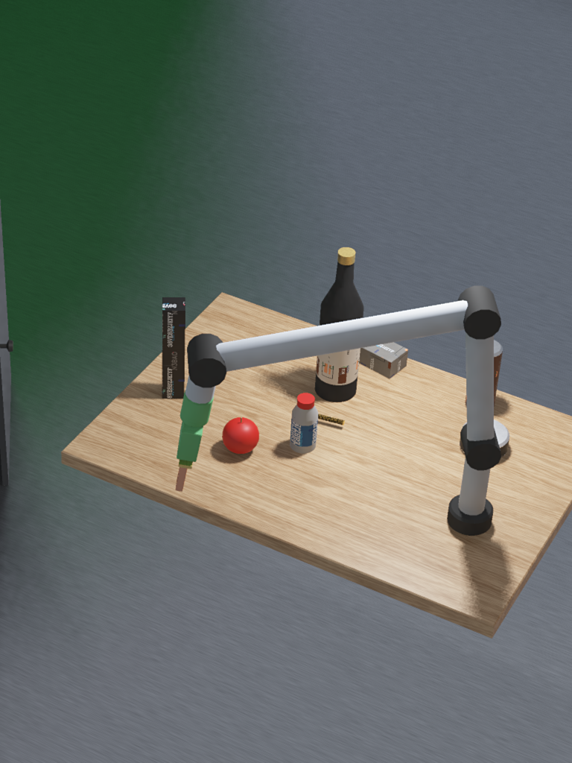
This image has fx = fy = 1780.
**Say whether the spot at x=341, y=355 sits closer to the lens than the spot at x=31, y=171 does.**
yep

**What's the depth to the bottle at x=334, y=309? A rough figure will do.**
about 3.1 metres

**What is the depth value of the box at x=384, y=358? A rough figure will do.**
about 3.3 metres

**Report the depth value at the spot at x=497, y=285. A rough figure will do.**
about 5.0 metres

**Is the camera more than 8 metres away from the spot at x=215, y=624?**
nope

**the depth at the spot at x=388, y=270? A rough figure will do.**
about 5.0 metres

